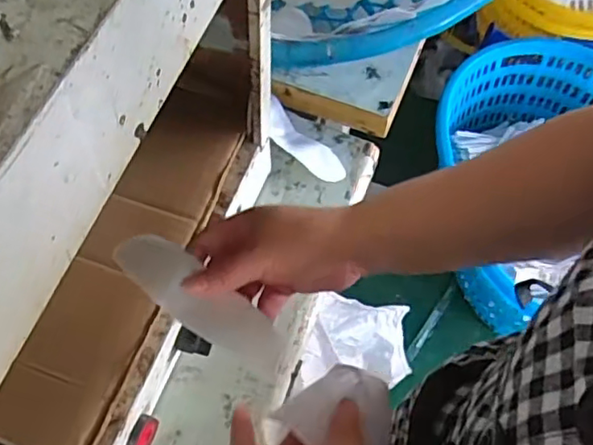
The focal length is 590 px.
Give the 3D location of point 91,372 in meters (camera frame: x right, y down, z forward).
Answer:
(-0.154, 0.112, 0.449)

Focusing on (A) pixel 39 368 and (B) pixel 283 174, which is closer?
(A) pixel 39 368

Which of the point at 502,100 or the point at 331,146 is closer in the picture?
the point at 331,146

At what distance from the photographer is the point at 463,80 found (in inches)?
50.41

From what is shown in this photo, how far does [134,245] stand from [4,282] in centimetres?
21.5

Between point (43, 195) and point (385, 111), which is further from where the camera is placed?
point (385, 111)

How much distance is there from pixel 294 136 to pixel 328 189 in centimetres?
7.3

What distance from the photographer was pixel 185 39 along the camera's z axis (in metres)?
0.295

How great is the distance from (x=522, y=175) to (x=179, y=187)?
28.5 cm

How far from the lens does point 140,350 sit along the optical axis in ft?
1.515

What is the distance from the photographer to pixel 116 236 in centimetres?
49.6

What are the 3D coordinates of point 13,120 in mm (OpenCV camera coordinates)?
(-90, -33, 190)

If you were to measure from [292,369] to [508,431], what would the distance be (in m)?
0.334

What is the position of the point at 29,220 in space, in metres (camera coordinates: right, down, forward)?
(-0.097, -0.001, 0.217)

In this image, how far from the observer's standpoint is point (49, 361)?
450mm

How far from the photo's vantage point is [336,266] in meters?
0.400

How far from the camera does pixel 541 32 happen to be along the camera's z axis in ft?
4.221

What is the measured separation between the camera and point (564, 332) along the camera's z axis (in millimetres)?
228

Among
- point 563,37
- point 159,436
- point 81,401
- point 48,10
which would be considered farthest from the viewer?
point 563,37

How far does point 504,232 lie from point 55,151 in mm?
282

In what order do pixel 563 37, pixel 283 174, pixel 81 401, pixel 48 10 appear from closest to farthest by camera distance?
1. pixel 48 10
2. pixel 81 401
3. pixel 283 174
4. pixel 563 37

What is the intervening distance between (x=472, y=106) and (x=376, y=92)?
77.8cm

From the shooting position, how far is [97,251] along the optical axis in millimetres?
489
